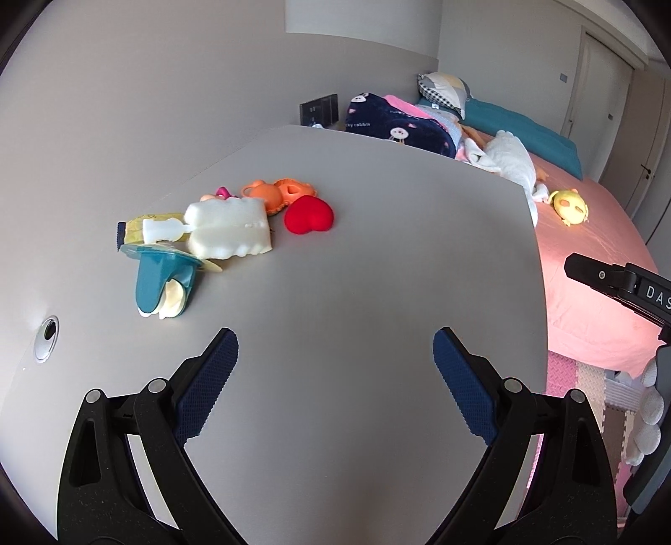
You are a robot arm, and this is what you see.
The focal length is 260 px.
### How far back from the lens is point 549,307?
About 72.7cm

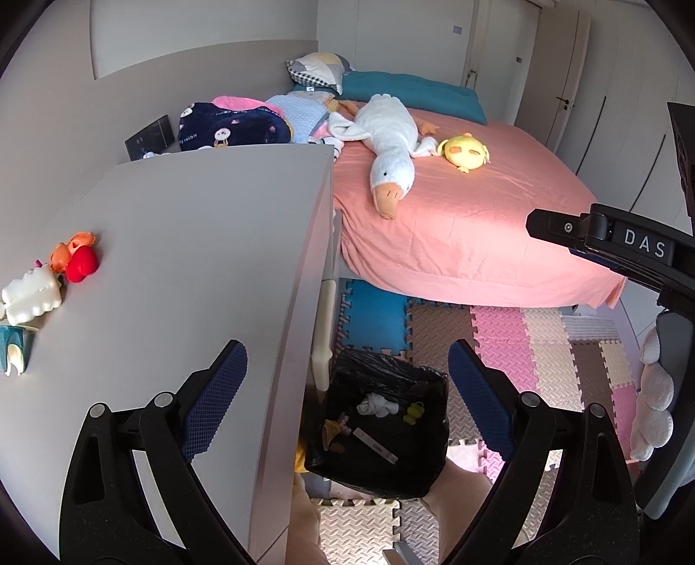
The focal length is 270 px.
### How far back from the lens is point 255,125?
About 51.0cm

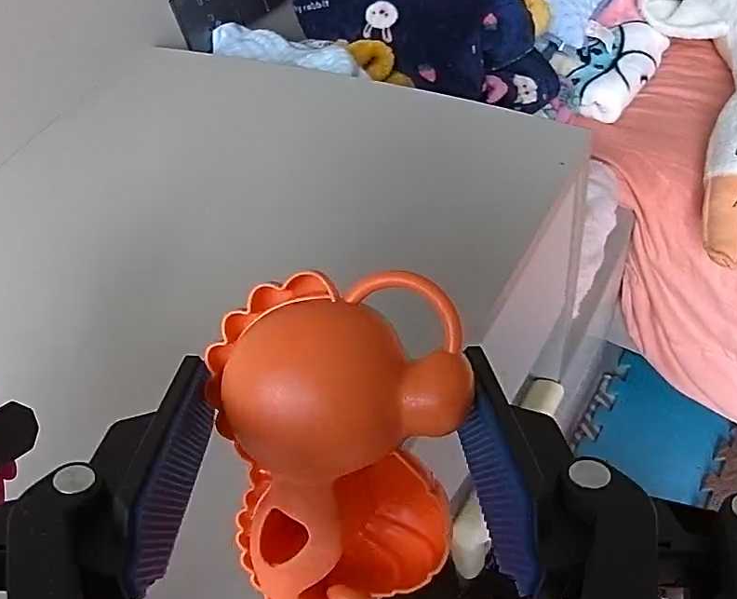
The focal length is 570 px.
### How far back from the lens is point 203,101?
About 45.5cm

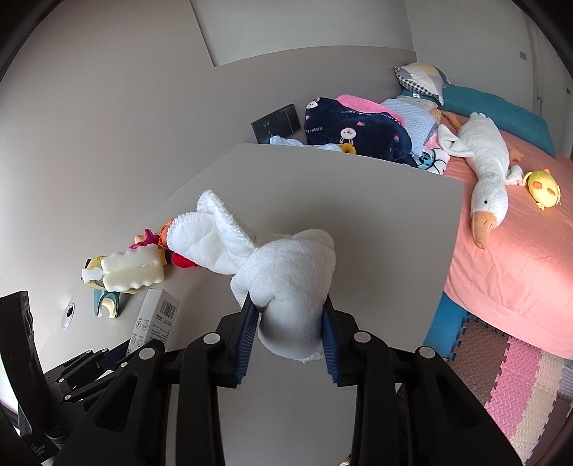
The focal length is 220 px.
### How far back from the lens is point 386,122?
About 44.1cm

